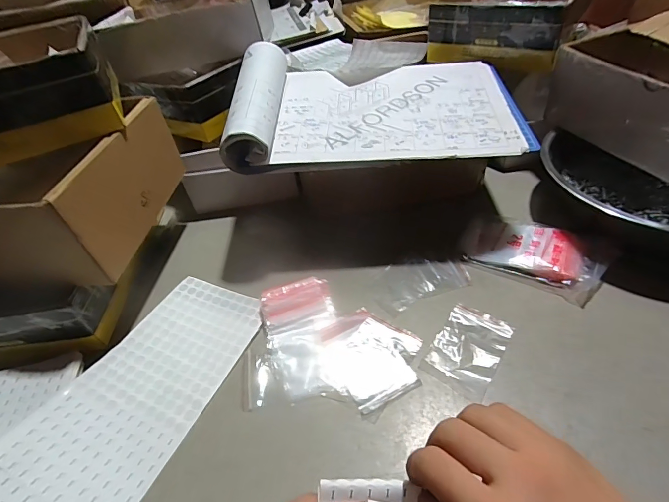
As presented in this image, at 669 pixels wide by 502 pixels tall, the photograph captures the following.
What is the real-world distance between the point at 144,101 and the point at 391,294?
35.5cm

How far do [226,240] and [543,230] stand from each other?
39.9 cm

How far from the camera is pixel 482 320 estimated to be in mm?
386

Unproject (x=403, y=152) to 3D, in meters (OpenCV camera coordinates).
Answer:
(0.072, -0.103, 0.402)

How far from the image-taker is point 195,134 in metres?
0.532

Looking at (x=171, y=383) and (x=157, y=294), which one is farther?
(x=157, y=294)

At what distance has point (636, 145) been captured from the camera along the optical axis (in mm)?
417

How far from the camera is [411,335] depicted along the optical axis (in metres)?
0.382

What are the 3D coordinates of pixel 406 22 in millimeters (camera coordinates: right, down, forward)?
(150, -475, 801)

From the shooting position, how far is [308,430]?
32.7 centimetres

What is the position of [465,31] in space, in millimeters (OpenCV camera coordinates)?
(183, -307, 538)

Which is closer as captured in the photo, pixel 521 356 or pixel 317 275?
pixel 521 356

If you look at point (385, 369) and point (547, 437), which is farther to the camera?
point (385, 369)

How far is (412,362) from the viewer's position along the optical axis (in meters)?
0.360

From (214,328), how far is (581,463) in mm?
337

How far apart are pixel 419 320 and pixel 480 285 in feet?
0.268

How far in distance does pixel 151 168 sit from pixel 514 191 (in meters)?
0.476

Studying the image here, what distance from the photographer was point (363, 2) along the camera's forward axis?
0.910 m

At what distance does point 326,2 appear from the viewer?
88.4 cm

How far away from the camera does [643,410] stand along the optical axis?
1.026ft

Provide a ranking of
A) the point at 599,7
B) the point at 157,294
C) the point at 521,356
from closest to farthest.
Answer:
the point at 521,356 < the point at 157,294 < the point at 599,7

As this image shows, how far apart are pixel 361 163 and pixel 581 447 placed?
12.26 inches

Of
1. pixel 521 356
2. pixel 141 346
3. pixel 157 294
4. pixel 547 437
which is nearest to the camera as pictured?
pixel 547 437
